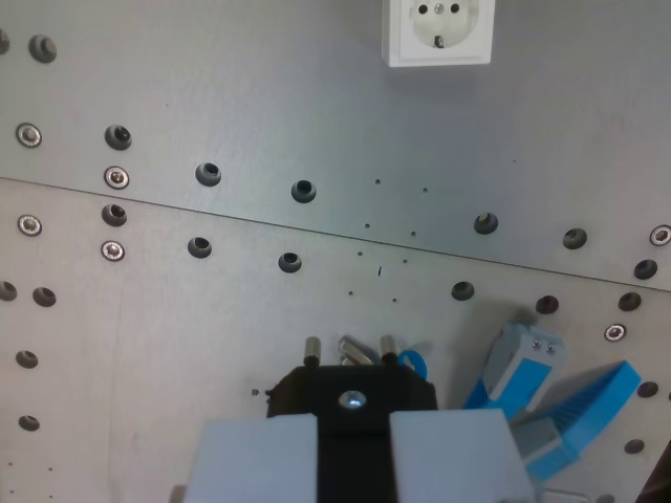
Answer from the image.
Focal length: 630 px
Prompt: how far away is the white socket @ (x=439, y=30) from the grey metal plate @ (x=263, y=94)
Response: About 126 millimeters

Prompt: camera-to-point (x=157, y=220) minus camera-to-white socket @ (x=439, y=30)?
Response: About 97 millimeters

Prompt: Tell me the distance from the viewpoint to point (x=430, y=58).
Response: About 376 millimeters

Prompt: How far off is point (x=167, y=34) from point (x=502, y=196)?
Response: About 260 millimeters

